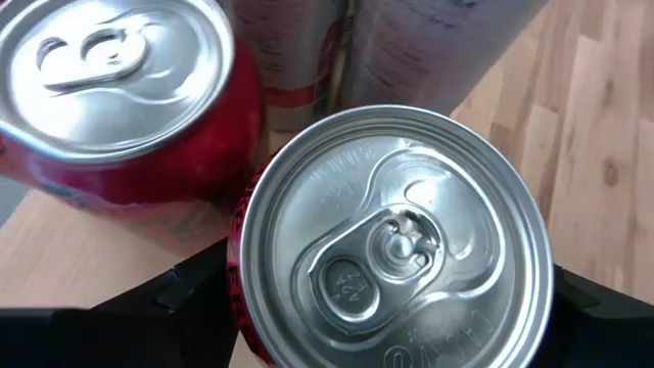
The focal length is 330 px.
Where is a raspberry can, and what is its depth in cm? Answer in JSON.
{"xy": [289, 29], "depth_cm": 12.7}
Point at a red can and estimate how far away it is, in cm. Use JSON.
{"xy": [133, 101], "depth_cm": 7.0}
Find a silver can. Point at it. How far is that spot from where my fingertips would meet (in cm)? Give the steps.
Where the fingertips would meet: pixel (359, 245), depth: about 11.0 cm
Silver can: pixel (395, 270), depth: about 6.3 cm
Ahead = object depth - fingertip depth = 6.3 - 11.0 = -4.7 cm
Right of the fingertips: about 0.3 cm
Down from the fingertips: about -0.3 cm
Total distance = sqrt(ahead^2 + right^2 + down^2) = sqrt((-4.7)^2 + 0.3^2 + (-0.3)^2) = 4.7 cm
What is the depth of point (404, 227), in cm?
6.5
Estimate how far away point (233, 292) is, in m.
0.063
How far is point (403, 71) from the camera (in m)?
0.118
